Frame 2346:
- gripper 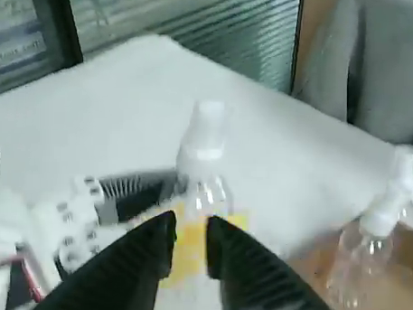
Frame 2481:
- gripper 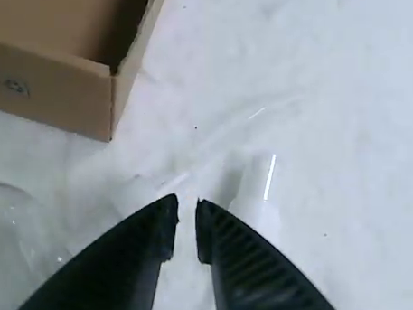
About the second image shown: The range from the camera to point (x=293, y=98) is 22.6 centimetres.
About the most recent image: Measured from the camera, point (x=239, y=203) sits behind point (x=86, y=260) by 8.8 centimetres.
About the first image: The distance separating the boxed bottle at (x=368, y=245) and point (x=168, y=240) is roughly 27.9 centimetres.
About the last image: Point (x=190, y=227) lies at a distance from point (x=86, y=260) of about 8.3 centimetres.
